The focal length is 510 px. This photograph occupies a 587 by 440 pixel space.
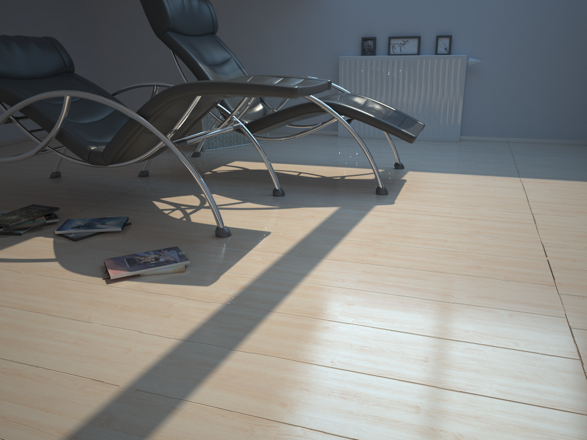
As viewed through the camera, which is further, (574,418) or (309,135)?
(309,135)

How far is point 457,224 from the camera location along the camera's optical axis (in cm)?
256

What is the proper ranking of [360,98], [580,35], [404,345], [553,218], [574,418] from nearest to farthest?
[574,418]
[404,345]
[553,218]
[360,98]
[580,35]

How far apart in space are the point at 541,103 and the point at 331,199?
2784 millimetres

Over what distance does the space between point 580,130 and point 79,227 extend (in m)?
4.32

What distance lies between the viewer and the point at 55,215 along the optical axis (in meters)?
2.68

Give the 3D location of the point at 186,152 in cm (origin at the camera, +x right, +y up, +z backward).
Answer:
(-96, 60, -453)

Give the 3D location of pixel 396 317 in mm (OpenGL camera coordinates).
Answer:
(339, -320, -1664)

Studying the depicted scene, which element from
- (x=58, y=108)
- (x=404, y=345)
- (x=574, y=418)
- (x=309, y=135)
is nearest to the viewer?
(x=574, y=418)

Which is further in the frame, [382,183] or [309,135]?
[309,135]

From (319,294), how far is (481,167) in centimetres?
248

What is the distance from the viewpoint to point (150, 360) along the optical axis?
57.0 inches

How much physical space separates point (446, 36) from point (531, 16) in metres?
0.73

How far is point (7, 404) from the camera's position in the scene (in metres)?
1.27

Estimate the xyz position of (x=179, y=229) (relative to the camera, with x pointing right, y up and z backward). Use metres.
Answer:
(-0.57, -0.05, -2.53)

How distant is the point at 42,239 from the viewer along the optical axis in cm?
242

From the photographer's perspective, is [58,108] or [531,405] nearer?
[531,405]

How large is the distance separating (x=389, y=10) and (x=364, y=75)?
25.0 inches

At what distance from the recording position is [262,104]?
386 centimetres

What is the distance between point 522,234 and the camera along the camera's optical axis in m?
2.40

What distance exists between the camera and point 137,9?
5691 mm

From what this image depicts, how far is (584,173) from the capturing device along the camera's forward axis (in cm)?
357

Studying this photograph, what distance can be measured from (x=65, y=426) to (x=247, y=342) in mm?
534
